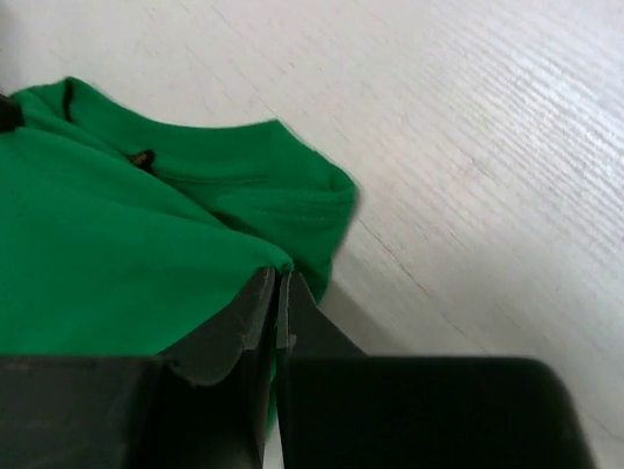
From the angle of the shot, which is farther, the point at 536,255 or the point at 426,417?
the point at 536,255

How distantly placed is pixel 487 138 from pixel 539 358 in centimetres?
7.8

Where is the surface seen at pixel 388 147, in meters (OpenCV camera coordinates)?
(0.030, -0.034, 0.181)

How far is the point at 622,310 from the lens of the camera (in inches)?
5.85

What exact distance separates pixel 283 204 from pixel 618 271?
0.122 m

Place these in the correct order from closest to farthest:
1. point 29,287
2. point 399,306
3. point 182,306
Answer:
point 399,306 → point 182,306 → point 29,287

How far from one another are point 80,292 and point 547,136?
222 millimetres

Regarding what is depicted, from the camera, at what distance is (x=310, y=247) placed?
190 mm

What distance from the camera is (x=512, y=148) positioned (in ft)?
0.531

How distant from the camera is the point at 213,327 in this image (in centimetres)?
9.5

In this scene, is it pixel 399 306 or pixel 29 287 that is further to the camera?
pixel 29 287

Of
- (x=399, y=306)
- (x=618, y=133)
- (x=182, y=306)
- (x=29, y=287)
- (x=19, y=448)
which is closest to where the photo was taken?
(x=19, y=448)

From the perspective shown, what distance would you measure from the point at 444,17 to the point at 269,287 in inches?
4.83

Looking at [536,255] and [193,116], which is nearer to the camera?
[536,255]

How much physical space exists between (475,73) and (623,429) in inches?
5.06

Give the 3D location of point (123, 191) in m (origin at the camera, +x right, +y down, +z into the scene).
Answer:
(-0.093, -0.021, 0.223)

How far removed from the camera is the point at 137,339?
0.216 meters

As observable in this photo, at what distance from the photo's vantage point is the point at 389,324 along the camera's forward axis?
0.181 metres

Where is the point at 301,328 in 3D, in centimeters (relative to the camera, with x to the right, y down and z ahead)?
(-0.2, 1.9, 9.5)

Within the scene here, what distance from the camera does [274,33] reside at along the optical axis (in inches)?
7.98

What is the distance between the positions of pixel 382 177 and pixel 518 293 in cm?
6.5

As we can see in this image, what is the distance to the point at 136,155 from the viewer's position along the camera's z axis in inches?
9.00

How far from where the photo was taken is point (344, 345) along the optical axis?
0.285ft
